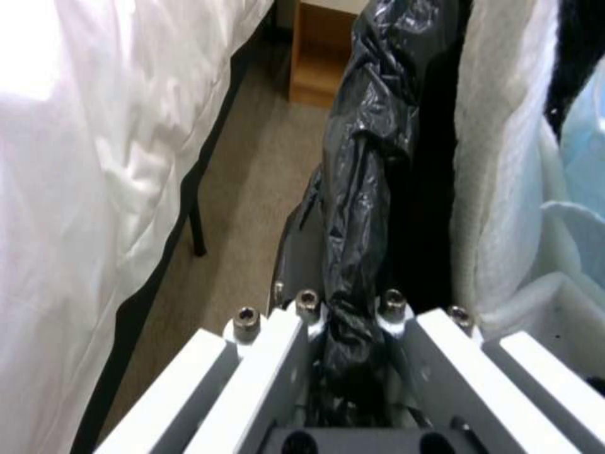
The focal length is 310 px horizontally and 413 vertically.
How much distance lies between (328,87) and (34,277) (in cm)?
105.4

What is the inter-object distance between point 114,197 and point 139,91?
7.4cm

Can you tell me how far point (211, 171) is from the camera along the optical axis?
35.86 inches

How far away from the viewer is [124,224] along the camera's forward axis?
0.283 m

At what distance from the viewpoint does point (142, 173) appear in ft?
0.966

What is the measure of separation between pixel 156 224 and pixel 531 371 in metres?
0.331

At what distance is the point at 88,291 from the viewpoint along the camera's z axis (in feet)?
0.800

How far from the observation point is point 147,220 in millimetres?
311

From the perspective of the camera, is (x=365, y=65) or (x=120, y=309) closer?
(x=365, y=65)

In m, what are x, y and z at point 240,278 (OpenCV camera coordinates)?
(-0.139, 0.092, 0.734)

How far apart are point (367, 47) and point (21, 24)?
0.199 meters

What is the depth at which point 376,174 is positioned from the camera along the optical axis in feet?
0.347

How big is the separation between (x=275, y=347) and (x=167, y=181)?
307 mm

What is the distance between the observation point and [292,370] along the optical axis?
3.13 inches

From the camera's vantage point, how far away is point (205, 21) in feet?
1.277

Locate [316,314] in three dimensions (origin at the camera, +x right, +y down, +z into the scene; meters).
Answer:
(0.005, 0.020, 0.095)

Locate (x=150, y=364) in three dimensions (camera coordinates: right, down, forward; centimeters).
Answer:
(-29.2, 20.4, 60.7)

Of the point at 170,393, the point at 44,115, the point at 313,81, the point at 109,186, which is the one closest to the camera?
the point at 170,393

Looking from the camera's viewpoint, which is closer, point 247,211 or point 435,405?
point 435,405

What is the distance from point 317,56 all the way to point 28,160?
46.77 inches

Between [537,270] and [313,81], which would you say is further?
[313,81]

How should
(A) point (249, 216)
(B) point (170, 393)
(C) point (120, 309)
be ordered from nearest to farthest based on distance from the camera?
(B) point (170, 393)
(C) point (120, 309)
(A) point (249, 216)

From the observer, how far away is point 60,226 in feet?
0.670
